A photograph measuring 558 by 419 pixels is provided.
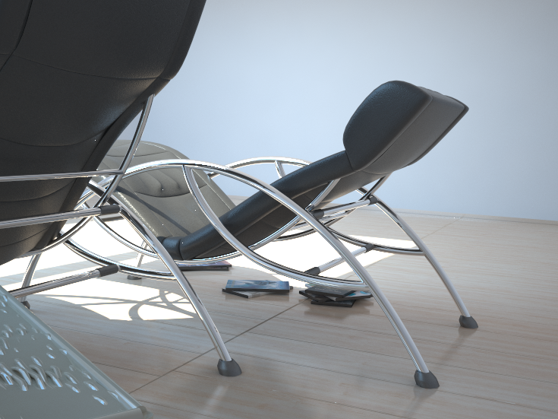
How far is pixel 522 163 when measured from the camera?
256 inches

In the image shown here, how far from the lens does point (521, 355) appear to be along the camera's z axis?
2.43 m

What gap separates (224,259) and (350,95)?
504cm

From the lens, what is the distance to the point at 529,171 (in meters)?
6.48

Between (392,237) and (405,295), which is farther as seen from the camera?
(392,237)

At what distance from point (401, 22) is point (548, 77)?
1569 millimetres

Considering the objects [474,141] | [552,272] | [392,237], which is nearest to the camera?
[552,272]

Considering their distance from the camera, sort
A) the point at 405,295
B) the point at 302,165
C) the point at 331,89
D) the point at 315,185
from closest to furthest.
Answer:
the point at 315,185, the point at 302,165, the point at 405,295, the point at 331,89

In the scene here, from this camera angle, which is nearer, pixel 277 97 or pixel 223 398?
pixel 223 398

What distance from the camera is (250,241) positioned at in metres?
2.62

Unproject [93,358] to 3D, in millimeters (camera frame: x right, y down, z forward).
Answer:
(-627, 502, 2285)

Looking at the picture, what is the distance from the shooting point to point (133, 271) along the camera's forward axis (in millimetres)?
2293

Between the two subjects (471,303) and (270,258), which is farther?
(270,258)

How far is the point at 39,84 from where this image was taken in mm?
1697

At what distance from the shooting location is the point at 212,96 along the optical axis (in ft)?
26.0

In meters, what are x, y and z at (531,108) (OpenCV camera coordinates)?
(2.43, -0.97, 6.43)

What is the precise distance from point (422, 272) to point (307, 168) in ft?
6.14

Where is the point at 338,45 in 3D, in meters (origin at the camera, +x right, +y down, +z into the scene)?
(0.63, -1.75, 7.21)

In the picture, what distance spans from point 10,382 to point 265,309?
7.57 ft

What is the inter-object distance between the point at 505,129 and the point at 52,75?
5.60m

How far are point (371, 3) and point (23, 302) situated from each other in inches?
208

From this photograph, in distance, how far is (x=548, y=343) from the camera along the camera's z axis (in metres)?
2.59

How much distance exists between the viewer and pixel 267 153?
25.2ft
